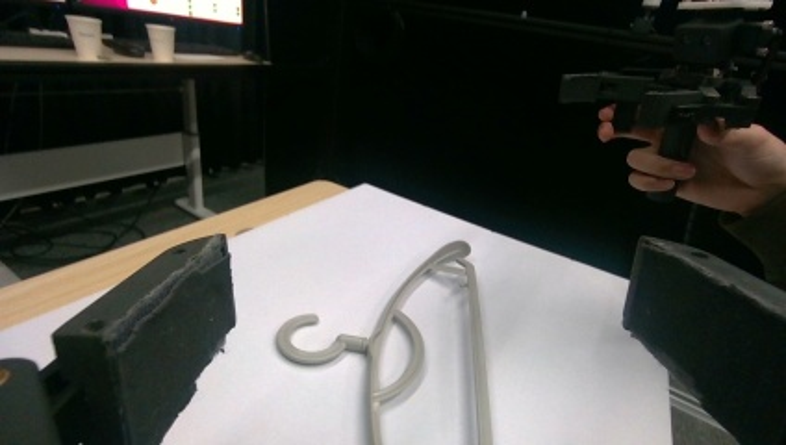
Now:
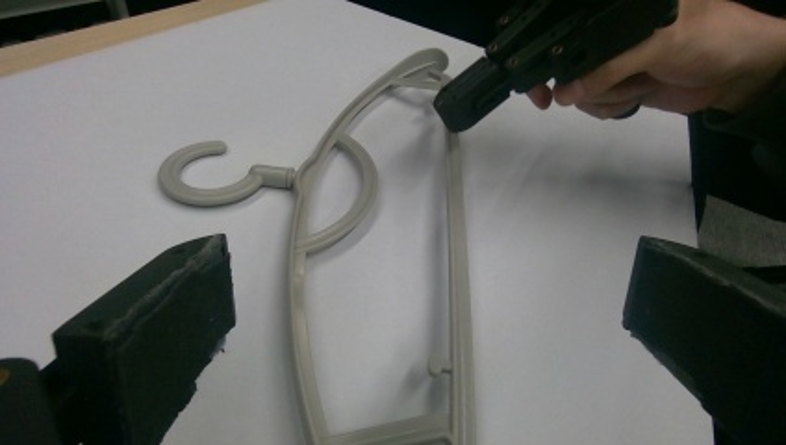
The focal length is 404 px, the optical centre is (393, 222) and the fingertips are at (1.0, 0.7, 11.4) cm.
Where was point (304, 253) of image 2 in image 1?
[378, 402]
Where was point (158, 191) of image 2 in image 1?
[276, 351]
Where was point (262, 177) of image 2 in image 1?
[345, 343]
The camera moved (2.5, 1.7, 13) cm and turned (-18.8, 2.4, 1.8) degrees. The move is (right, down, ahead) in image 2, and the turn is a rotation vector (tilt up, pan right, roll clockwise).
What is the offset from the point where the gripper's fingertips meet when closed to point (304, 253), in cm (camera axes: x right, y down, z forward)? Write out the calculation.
In image 1: (378, 402)
Lens distortion: small
Corrected for the turn = (378, 402) rotated by (18.8, -2.4, -1.8) degrees = (366, 260)
Disparity in x = 366 - 304 = 62 px
Pixels from centre = 366 - 393 = -27 px
Depth = (focal length * move right - pixels from centre * move ahead) / disparity = (404 * 2.5 - (-27) * 13) / 62 = (1010 - (-351)) / 62 = 1361 / 62 = 22.0 cm
Right of the camera = (x - centre x) * depth / focal length = (304 - 393) * 22.0 / 404 = -4.8 cm
Down from the camera = (y - centre y) * depth / focal length = (253 - 222) * 22.0 / 404 = 1.7 cm
Offset = (right, down, depth) - fingertips = (-4.8, 1.7, 22.0) - (1.0, 0.7, 11.4) = (-5.8, 1.0, 10.6) cm
If I closed now, would that point be between the fingertips? no
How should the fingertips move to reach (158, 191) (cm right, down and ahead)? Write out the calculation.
In image 1: (276, 351)
Lens distortion: small
Corrected for the turn = (276, 351) rotated by (18.8, -2.4, -1.8) degrees = (265, 219)
Disparity in x = 265 - 158 = 107 px
Pixels from centre = 265 - 393 = -128 px
Depth = (focal length * move right - pixels from centre * move ahead) / disparity = (404 * 2.5 - (-128) * 13) / 107 = (1010 - (-1664)) / 107 = 2674 / 107 = 25.0 cm
Right of the camera: about -14.7 cm
Down from the camera: about -1.9 cm
Offset = (right, down, depth) - fingertips = (-14.7, -1.9, 25.0) - (1.0, 0.7, 11.4) = (-15.7, -2.6, 13.6) cm
If I closed now, would that point be between the fingertips? no
